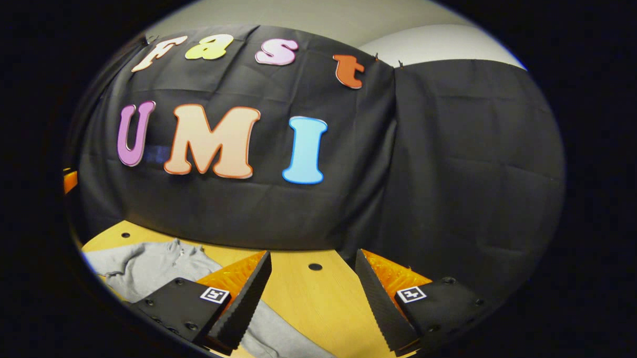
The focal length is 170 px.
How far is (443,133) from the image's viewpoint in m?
0.63

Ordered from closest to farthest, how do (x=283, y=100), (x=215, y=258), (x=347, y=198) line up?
(x=215, y=258) < (x=283, y=100) < (x=347, y=198)

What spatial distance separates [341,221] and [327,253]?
0.19m

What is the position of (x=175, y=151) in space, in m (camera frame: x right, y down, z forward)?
(-0.565, -0.124, 0.481)

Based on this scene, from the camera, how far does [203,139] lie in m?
0.53

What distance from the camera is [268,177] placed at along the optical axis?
648 millimetres

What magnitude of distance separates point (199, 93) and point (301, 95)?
46.9cm

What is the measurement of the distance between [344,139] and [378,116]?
0.28 metres

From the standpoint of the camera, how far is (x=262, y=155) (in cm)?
63.7

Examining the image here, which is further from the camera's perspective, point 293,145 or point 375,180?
point 375,180

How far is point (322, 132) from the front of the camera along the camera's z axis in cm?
72.8

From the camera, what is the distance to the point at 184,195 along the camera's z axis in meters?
0.53

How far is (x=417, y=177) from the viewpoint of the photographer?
740 millimetres

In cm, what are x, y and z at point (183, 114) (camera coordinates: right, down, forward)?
(-54.8, -30.2, 46.7)

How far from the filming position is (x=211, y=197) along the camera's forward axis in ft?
1.88

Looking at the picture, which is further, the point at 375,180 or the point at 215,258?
the point at 375,180

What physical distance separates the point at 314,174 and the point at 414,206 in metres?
0.52

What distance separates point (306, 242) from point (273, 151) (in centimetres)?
48.1

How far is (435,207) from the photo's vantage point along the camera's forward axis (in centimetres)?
63.0

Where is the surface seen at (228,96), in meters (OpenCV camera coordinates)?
(-0.378, -0.396, 0.557)

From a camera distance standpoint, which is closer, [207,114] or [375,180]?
[207,114]

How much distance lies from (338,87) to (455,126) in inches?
25.15

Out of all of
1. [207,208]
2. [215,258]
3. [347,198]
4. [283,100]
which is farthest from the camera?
[347,198]
